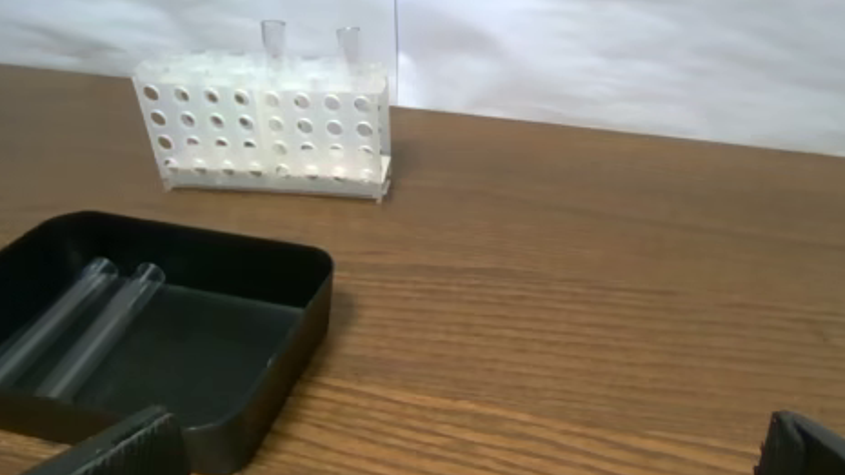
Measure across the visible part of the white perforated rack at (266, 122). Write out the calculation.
Actual span ≈ 18.3 cm
Opposite edges: (139, 101), (388, 113)
Span in the image = √((388 - 139)² + (113 - 101)²) = 249 px
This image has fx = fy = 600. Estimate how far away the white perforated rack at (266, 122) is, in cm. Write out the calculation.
Depth = focal length · actual span / span in the image = 600 · 18.3 / 249 = 44.1 cm
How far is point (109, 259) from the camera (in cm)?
36.8
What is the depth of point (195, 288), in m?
0.368
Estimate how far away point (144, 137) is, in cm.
54.7
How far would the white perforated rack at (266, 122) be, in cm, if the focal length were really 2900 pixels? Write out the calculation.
Depth = focal length · actual span / span in the image = 2900 · 18.3 / 249 = 213.1 cm
